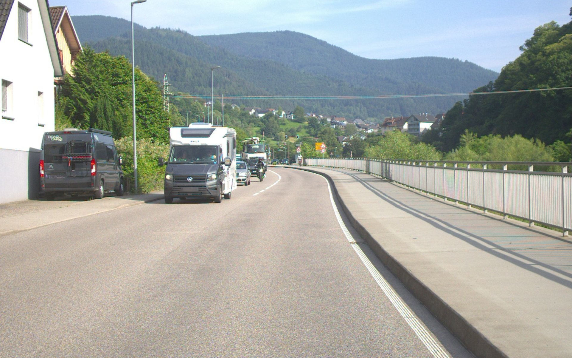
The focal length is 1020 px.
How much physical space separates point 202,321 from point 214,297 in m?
1.77

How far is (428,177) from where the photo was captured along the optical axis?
38140mm

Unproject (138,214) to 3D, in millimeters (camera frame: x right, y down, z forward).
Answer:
(-3979, 1074, 27841)

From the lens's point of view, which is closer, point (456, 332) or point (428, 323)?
point (456, 332)

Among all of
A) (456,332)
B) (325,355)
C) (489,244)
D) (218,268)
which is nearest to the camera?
(325,355)

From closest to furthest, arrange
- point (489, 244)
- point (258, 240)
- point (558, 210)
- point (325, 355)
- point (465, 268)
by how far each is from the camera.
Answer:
point (325, 355), point (465, 268), point (489, 244), point (558, 210), point (258, 240)

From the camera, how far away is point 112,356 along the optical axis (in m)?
8.10

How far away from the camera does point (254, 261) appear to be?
620 inches

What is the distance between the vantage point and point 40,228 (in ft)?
72.5

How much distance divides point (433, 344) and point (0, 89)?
25889mm

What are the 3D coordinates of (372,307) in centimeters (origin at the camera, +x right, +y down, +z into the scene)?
(95, 140, 1091)

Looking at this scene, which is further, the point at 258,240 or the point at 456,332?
the point at 258,240

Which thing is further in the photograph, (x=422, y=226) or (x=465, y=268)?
(x=422, y=226)

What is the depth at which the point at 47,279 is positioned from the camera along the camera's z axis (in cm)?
1310

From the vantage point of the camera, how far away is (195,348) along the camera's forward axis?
8.32 m

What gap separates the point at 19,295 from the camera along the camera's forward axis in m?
11.5

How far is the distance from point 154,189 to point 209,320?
33562 millimetres

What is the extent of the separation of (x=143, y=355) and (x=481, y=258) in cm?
702

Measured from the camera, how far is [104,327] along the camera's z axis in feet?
30.8

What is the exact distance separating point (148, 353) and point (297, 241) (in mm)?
11410

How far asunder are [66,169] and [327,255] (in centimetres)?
2138

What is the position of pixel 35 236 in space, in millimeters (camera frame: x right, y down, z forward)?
(-4860, 1194, 19990)

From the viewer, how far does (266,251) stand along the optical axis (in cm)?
1757
